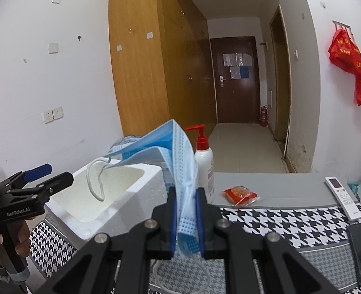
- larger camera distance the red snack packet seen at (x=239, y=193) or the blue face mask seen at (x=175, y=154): the red snack packet
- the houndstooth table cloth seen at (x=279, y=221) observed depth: 293 mm
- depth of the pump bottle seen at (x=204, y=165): 349 mm
